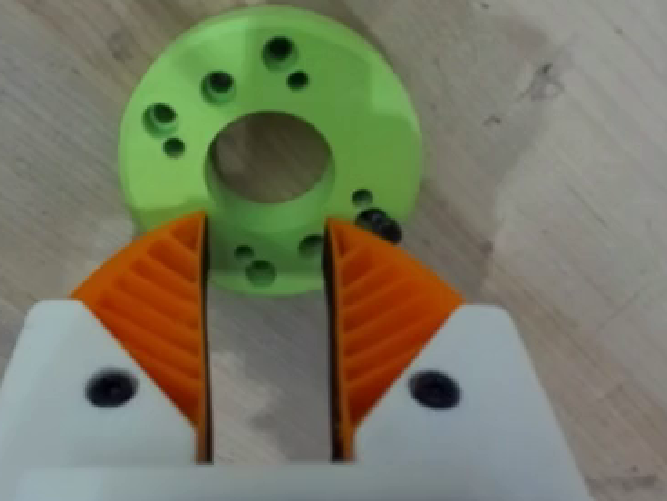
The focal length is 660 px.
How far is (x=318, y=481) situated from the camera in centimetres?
11.1

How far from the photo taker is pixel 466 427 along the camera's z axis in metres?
0.13

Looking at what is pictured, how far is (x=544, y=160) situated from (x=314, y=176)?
7.2cm

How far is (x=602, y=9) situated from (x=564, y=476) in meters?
0.14

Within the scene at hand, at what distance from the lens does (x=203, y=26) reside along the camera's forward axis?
7.09 inches

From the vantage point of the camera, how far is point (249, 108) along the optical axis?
7.43 inches

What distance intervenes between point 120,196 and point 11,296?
5.9 centimetres

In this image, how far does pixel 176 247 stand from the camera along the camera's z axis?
0.18 m

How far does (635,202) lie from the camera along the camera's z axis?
0.23 m

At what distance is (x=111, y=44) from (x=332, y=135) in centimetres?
7.0

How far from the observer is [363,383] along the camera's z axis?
0.14 m

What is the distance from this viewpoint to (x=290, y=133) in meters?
0.20

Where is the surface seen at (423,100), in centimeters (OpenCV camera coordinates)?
(2.7, -4.5, 20.2)

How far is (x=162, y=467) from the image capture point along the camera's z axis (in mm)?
112

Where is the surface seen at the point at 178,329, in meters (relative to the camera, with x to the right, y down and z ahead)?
(-0.036, 0.018, 0.151)

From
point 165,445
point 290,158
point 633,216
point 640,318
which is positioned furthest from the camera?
point 640,318

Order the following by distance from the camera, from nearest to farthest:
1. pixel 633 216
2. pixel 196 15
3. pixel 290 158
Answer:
pixel 196 15
pixel 290 158
pixel 633 216

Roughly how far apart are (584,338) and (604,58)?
10.2 centimetres

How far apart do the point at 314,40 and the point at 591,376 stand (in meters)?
0.16

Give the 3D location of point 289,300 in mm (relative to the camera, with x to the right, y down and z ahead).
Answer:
(-16, 17, 235)

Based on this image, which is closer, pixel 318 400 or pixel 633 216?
pixel 633 216

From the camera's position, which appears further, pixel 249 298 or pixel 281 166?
pixel 249 298

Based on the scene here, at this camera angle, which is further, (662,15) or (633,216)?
(633,216)
